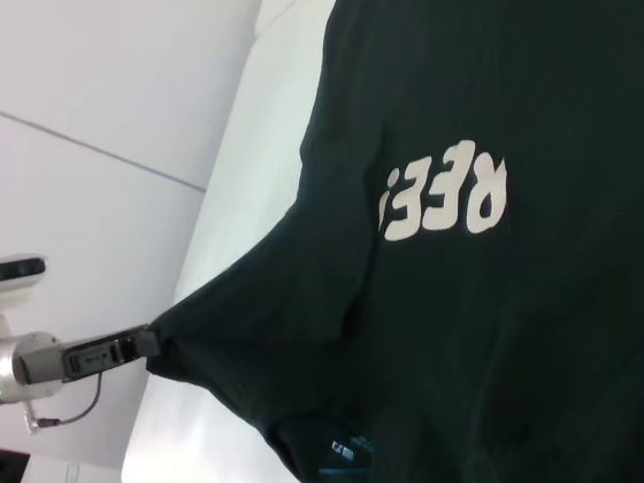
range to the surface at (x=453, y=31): 457 millimetres
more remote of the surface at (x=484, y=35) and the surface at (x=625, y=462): the surface at (x=484, y=35)
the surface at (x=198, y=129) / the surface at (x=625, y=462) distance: 834 millimetres
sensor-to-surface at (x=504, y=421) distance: 301 millimetres
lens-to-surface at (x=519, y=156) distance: 358 millimetres
